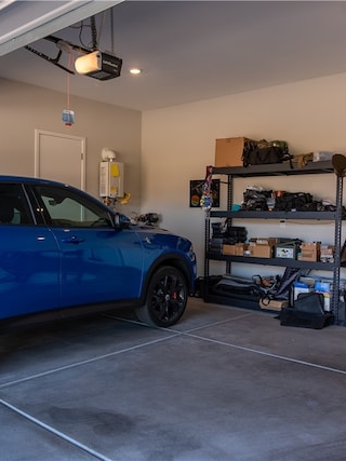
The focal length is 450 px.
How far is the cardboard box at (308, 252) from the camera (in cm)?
555.9
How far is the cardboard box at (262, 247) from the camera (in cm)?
602.7
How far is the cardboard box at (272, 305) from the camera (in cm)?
571.9
